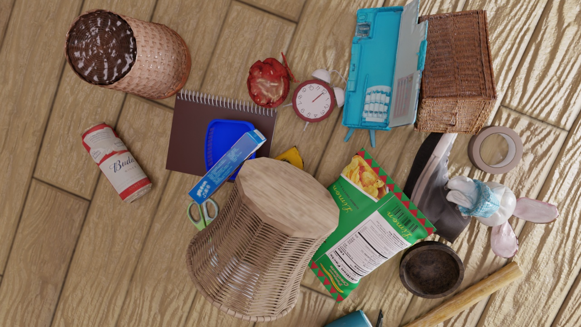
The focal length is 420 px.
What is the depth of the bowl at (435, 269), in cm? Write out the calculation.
Edge pixels: (399, 269), (464, 269)
True size ≈ 13.1 cm
Size in pixels = 464 - 399 = 65 px
Depth = focal length * true size / size in pixels = 420 * 13.1 / 65 = 84.6 cm
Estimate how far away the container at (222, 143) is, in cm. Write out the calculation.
Edge pixels: (205, 169), (253, 125)
True size ≈ 12.8 cm
Size in pixels = sqrt((253 - 205)^2 + (169 - 125)^2) = 65 px
Depth = focal length * true size / size in pixels = 420 * 12.8 / 65 = 82.7 cm
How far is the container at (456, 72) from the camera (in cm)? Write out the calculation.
Edge pixels: (459, 11), (454, 133)
True size ≈ 21.3 cm
Size in pixels = sqrt((459 - 454)^2 + (133 - 11)^2) = 122 px
Depth = focal length * true size / size in pixels = 420 * 21.3 / 122 = 73.3 cm
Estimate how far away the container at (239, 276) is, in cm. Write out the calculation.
Edge pixels: (211, 263), (256, 284)
True size ≈ 10.0 cm
Size in pixels = sqrt((256 - 211)^2 + (284 - 263)^2) = 50 px
Depth = focal length * true size / size in pixels = 420 * 10.0 / 50 = 84.0 cm
